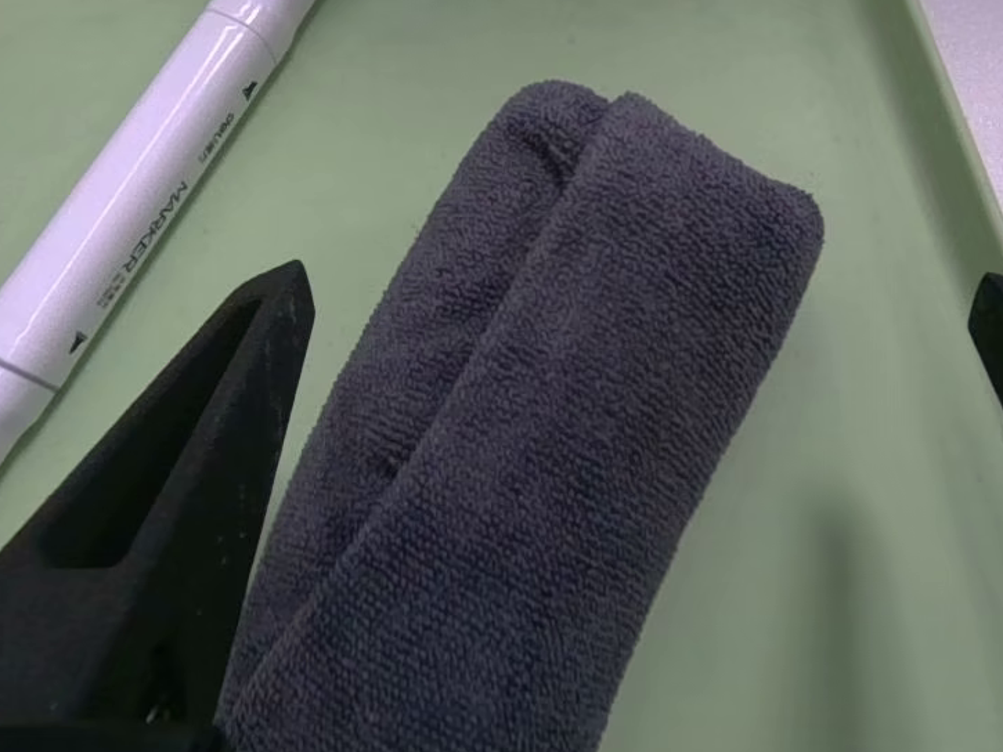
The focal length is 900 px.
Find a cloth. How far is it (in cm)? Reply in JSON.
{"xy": [537, 401], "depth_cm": 12.1}
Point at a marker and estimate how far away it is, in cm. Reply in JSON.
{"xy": [122, 206], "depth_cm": 16.8}
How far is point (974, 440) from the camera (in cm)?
16.6
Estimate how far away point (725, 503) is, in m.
0.163
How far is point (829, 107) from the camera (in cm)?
19.0
